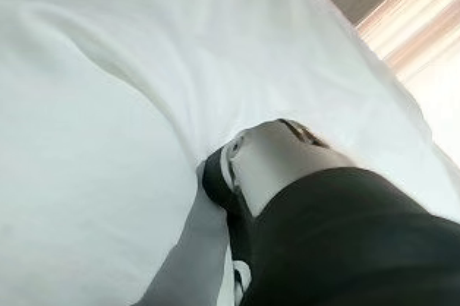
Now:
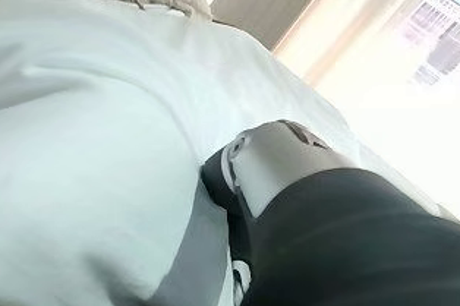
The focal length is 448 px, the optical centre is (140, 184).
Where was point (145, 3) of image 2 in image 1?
out of view
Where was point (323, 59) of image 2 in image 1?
[401, 50]
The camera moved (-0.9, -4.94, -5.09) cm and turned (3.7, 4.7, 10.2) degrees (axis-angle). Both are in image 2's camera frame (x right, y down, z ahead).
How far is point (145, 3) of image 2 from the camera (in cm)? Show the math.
In image 1: out of view, so can't triangulate
Estimated depth ≈ 145.4 cm
